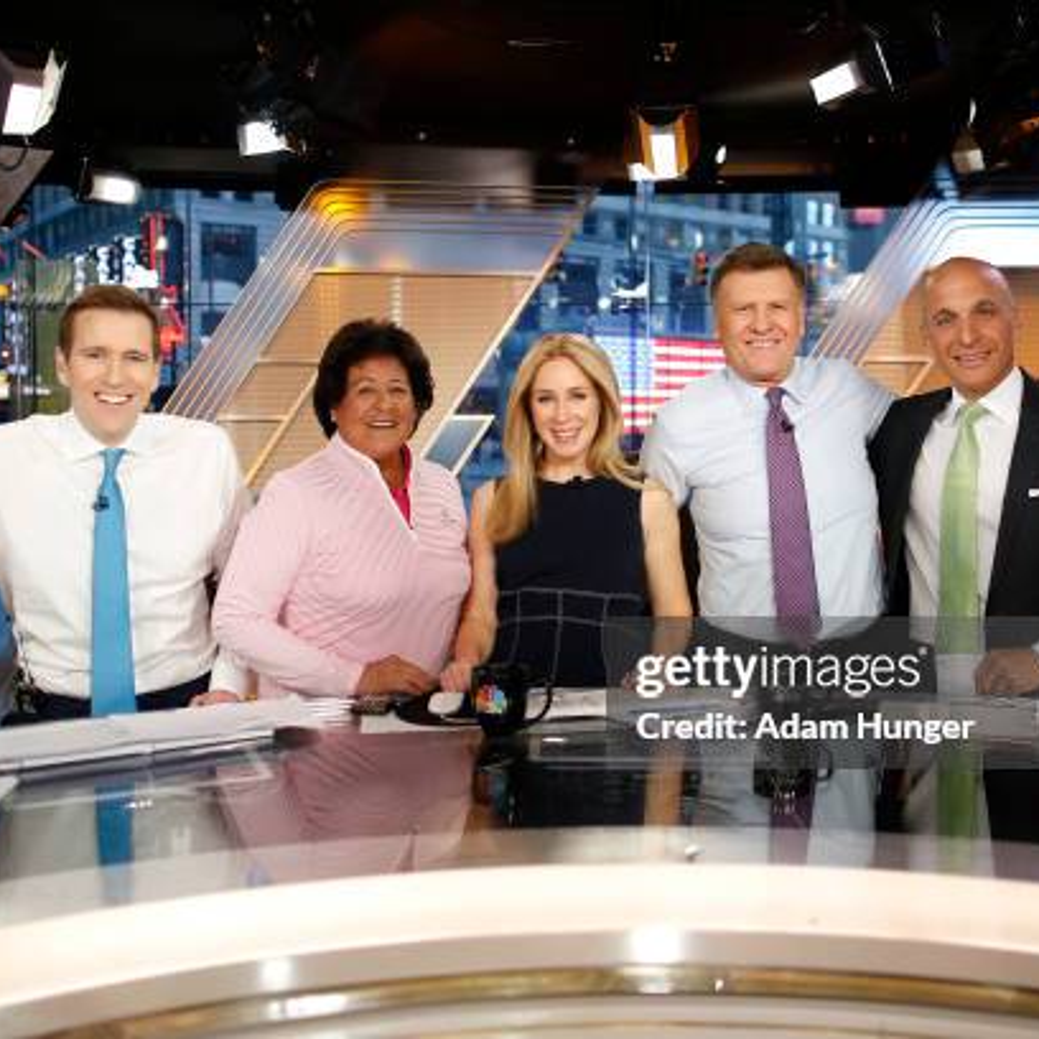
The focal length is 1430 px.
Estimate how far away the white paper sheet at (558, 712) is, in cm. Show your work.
Edge pixels: (355, 718), (607, 706)
Actual span: about 37.3 cm
Span in pixels = sqrt((607 - 355)^2 + (718 - 706)^2) = 252 px
Distance = focal length * actual span / span in pixels = 1430 * 37.3 / 252 = 211.7 cm
